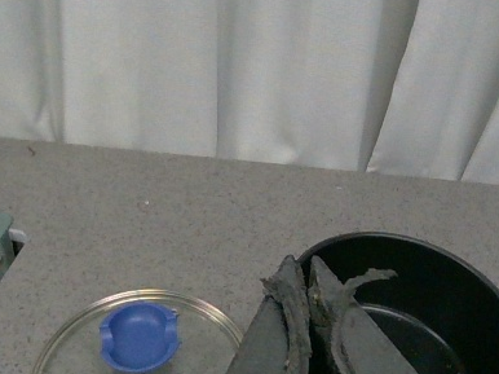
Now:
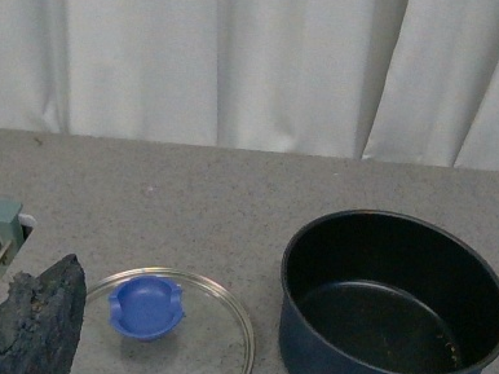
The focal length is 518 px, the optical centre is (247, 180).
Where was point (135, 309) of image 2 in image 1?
[127, 340]
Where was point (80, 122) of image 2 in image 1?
[75, 130]
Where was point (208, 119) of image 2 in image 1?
[208, 129]
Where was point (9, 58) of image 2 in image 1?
[1, 64]
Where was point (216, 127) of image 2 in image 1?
[215, 137]
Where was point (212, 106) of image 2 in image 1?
[212, 116]
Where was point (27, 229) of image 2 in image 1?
[18, 245]
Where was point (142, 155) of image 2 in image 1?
[139, 166]
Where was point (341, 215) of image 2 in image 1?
[347, 238]
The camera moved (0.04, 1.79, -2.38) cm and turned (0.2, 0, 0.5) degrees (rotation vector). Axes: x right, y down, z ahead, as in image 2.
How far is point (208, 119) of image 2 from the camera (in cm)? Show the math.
Same point in image 1: (208, 129)
Lens distortion: small
With the camera's turn undone = (208, 129) rotated by (-0.2, 0, -0.5) degrees = (208, 131)
Disparity in y = 131 - 119 = 12 px
Pixels from centre = 131 - 180 = -49 px
Depth = (focal length * move down - pixels from centre * move ahead) / disparity = (518 * 1.79 - (-49) * (-2.38)) / 12 = (927.22 - 116.62) / 12 = 810.6 / 12 = 67.5 cm
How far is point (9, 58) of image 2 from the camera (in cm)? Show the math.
Same point in image 1: (1, 64)
Lens distortion: small
With the camera's turn undone = (1, 64) rotated by (-0.2, 0, -0.5) degrees = (0, 68)
Disparity in y = 68 - 58 = 10 px
Pixels from centre = 68 - 180 = -112 px
Depth = (focal length * move down - pixels from centre * move ahead) / disparity = (518 * 1.79 - (-112) * (-2.38)) / 10 = (927.22 - 266.56) / 10 = 660.66 / 10 = 66.1 cm
